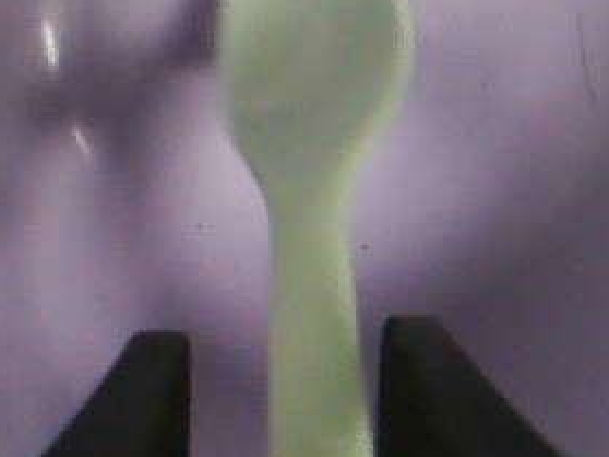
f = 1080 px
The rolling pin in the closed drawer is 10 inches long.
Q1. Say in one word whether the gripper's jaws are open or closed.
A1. Open

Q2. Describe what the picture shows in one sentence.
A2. A blurry close-up shows a pale green spoon on a shiny purple surface, with its handle between two dark gripper fingers.

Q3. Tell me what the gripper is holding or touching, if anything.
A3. Nothing, it appears

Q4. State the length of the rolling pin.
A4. The rolling pin is 10 inches long.

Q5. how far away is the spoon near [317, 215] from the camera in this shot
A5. I'd estimate 6.1 inches.

